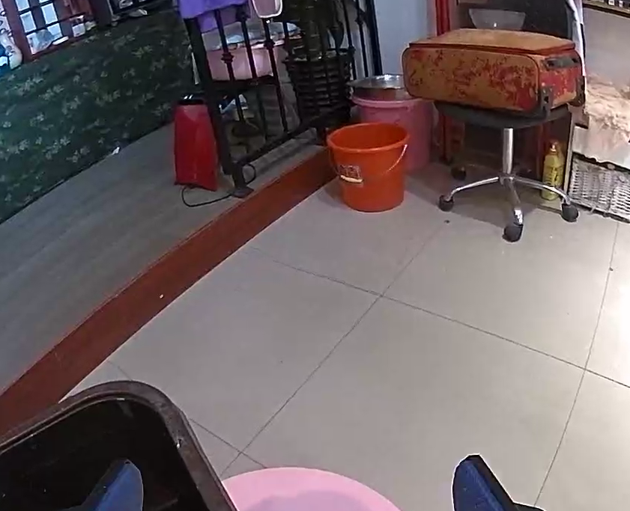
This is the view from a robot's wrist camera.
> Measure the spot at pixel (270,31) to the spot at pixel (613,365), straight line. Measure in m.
1.53
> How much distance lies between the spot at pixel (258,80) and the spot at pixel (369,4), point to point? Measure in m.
0.80
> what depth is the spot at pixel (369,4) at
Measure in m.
1.95
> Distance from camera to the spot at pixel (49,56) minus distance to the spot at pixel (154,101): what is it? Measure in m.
-0.57
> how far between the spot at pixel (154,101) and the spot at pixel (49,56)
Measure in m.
0.74
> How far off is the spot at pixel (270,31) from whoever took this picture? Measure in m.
1.57
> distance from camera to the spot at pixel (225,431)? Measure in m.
0.96
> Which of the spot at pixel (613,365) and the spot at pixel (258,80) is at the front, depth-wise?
spot at pixel (613,365)
